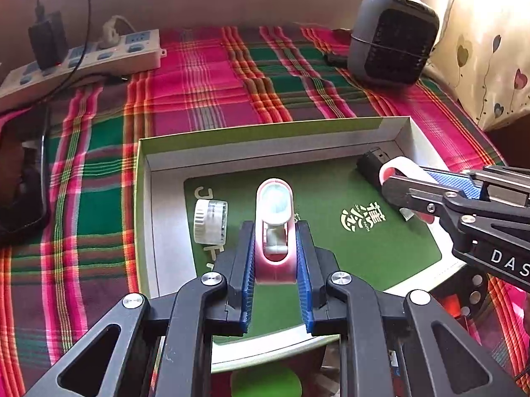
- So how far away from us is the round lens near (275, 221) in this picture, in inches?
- That's 4.4 in.
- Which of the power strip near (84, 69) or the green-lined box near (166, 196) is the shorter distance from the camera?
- Going with the green-lined box.
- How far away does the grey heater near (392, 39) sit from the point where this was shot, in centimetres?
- Around 26.7 cm.
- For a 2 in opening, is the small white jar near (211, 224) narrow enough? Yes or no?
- yes
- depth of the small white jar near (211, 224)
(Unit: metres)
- Roughly 0.140 m.
